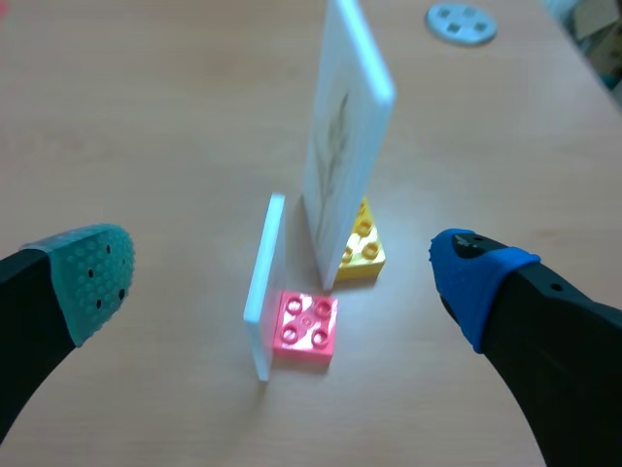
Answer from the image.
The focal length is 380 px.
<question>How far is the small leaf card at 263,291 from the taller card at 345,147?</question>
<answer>6.7 centimeters</answer>
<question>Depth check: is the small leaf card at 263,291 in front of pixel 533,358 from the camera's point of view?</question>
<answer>nope</answer>
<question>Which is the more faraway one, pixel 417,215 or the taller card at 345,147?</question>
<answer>pixel 417,215</answer>
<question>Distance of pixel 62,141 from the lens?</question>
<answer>28.4 centimeters</answer>
